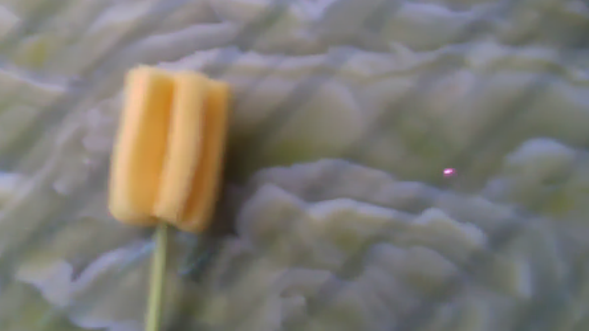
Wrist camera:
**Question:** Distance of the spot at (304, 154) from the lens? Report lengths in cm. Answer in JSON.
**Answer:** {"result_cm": 30.4}

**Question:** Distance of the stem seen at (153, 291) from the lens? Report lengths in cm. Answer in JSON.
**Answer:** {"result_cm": 28.0}

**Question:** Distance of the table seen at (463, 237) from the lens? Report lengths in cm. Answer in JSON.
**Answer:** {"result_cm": 30.7}

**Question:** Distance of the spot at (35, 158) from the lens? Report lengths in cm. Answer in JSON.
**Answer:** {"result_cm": 29.5}

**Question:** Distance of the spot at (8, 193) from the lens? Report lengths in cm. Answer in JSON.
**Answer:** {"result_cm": 29.4}

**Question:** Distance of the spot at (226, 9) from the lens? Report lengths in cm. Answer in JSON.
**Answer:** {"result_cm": 30.6}

